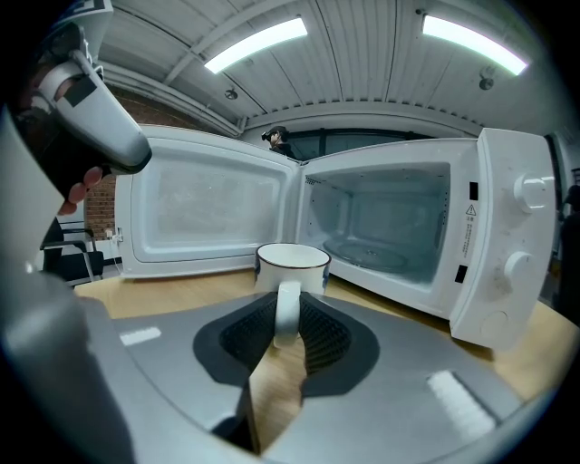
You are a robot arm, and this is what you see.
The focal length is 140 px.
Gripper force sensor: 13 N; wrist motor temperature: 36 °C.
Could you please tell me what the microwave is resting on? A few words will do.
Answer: On a wooden tabletop.
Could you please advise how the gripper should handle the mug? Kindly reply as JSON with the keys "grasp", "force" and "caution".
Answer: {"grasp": "hold it by the handle", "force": "gentle but firm", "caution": "keep it upright and avoid knocking it against hard surfaces"}
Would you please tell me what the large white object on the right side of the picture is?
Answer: It is a white microwave oven with its door open.
From the camera's point of view, is the point at 297,188 more than 20 inches away? Return a boolean.
Answer: false
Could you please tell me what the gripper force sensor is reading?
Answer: The gripper force sensor is reading 13 N.
